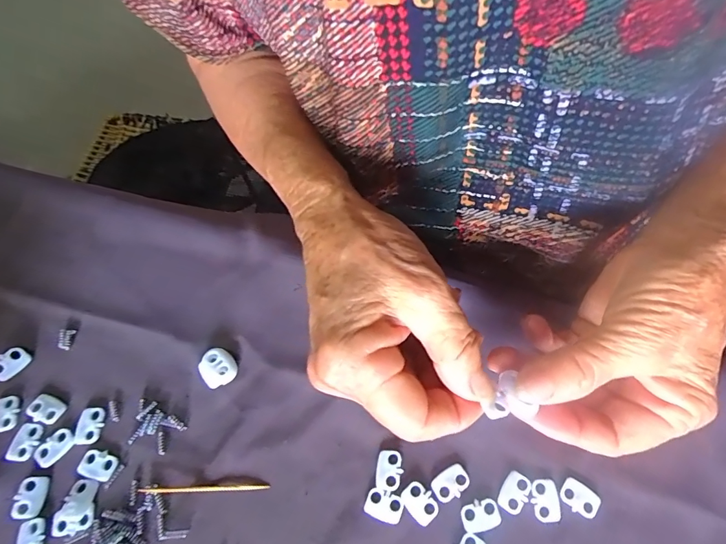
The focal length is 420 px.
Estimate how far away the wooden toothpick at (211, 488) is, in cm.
21.0
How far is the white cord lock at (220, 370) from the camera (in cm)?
23.8
